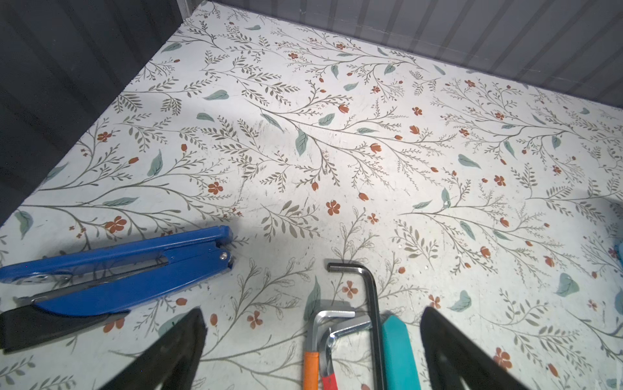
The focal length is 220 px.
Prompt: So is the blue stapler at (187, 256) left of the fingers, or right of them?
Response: left

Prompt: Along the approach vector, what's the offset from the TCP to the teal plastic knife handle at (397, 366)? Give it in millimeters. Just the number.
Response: 37

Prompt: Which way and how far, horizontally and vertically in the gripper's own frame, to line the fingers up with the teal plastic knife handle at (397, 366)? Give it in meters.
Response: 0.069 to the right and 0.105 down

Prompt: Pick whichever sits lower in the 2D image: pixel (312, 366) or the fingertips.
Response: pixel (312, 366)

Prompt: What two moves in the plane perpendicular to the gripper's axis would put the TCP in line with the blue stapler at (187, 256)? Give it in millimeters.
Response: 99 to the left and 32 down

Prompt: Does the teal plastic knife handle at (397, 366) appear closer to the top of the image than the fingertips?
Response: no

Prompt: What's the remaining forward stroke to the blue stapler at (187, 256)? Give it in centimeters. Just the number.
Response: 7.6

